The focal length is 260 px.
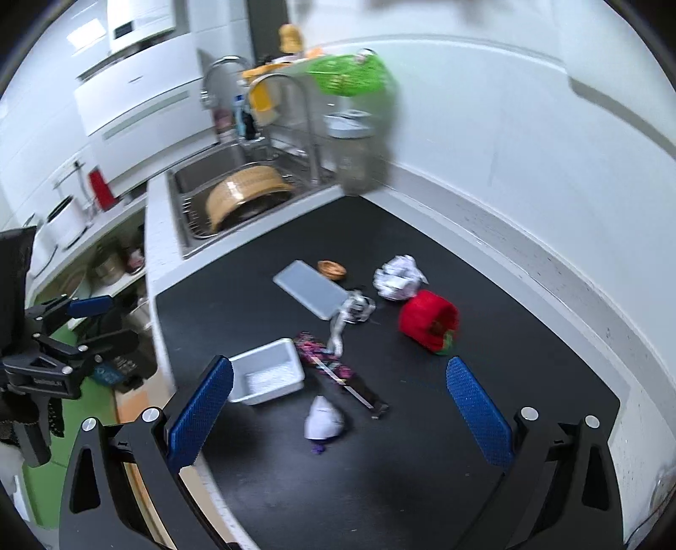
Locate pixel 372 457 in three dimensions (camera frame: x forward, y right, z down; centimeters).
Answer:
(21.2, 3.1, 16.6)

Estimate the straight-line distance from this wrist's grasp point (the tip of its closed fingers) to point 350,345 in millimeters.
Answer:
172

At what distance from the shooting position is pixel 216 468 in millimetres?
204

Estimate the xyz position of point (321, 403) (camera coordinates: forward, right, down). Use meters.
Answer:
(0.228, -0.018, 0.110)

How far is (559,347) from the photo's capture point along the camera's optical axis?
0.26 m

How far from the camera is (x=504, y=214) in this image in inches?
13.55

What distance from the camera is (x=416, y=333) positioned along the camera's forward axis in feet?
0.85

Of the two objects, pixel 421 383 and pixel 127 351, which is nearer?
pixel 127 351

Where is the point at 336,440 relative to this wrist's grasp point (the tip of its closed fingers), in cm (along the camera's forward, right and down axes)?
(9.7, -0.5, 11.7)

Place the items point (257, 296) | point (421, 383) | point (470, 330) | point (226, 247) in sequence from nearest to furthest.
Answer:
1. point (421, 383)
2. point (470, 330)
3. point (257, 296)
4. point (226, 247)

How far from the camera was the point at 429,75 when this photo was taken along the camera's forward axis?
0.30 metres

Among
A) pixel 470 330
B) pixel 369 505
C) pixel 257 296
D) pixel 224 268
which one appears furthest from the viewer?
pixel 224 268

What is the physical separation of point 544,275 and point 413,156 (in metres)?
0.32

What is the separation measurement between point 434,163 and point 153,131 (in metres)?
1.06

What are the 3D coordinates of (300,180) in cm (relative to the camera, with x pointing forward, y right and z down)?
(59.9, -9.8, -26.4)

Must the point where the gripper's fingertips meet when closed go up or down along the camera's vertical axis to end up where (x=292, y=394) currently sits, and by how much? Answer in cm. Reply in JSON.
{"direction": "down", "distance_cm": 8.1}

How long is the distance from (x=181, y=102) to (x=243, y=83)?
1.696 feet

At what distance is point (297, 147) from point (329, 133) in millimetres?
404

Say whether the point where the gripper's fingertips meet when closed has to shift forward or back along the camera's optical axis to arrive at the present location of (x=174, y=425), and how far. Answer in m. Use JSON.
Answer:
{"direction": "back", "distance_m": 0.071}

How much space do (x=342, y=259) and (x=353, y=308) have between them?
10.3 cm

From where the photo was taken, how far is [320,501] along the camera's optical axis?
184 mm

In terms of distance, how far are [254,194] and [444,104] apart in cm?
38.1

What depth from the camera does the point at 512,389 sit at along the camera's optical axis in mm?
236

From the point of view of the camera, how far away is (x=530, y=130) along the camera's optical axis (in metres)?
0.23

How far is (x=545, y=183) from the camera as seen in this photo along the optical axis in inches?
10.00

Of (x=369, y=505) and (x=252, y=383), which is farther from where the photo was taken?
(x=252, y=383)

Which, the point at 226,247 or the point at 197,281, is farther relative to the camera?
the point at 226,247
